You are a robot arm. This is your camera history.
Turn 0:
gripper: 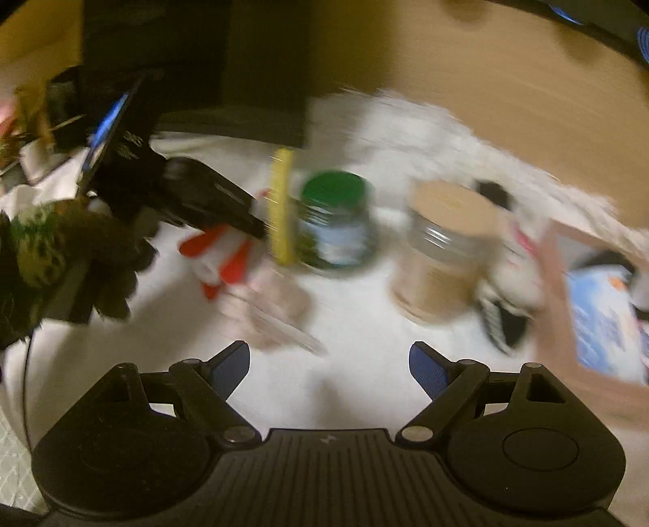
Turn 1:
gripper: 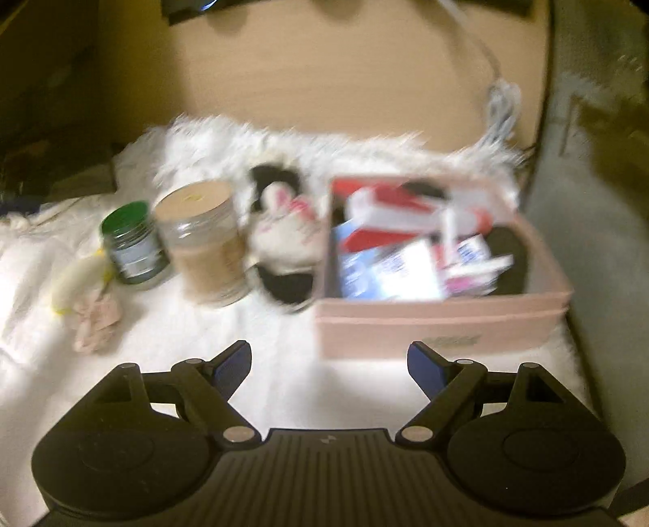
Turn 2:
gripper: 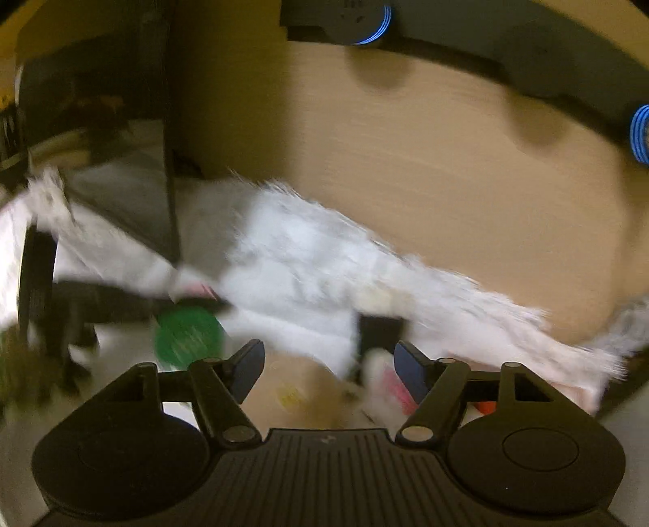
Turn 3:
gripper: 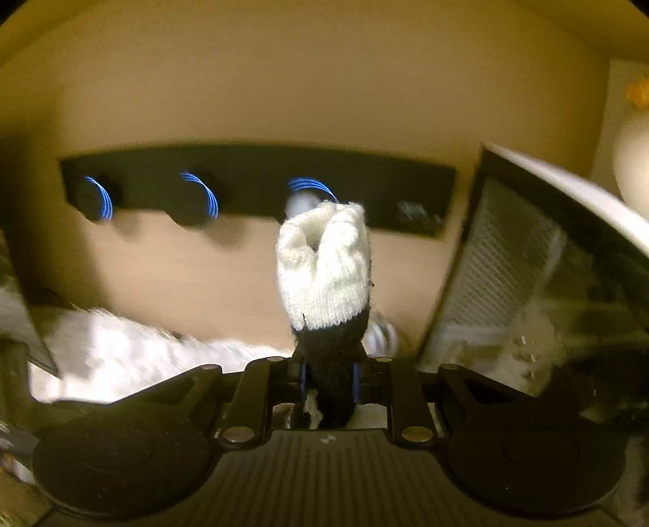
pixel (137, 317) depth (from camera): 42 cm
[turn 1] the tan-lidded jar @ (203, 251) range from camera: 23 cm
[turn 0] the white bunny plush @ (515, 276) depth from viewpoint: 22 cm
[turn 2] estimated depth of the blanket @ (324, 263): 32 cm
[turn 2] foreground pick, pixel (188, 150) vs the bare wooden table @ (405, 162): The bare wooden table @ (405, 162)
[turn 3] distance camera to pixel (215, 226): 35 cm
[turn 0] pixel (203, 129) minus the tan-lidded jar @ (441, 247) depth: 18 cm
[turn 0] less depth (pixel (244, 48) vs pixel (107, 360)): Pixel (107, 360)
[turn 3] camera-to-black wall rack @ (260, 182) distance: 30 cm
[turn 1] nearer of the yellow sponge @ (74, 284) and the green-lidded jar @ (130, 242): The green-lidded jar
